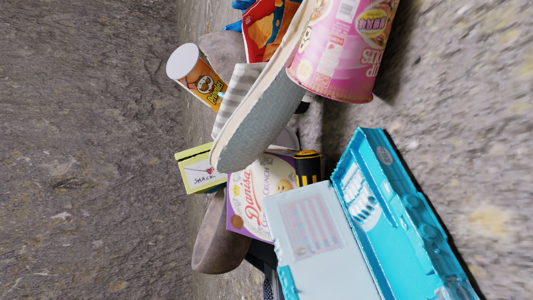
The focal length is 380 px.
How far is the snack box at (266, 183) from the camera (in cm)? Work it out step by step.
Edges: (271, 145), (271, 244)
True span: about 14.8 cm
Apparent span = 244 - 145 = 99 px
Distance from the camera = focal length * true span / apparent span = 380 * 14.8 / 99 = 56.8 cm
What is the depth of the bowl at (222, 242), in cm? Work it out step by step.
Edges: (225, 187), (194, 270)
True span: about 16.4 cm
Apparent span = sqrt((225 - 194)^2 + (270 - 187)^2) = 89 px
Distance from the camera = focal length * true span / apparent span = 380 * 16.4 / 89 = 70.0 cm
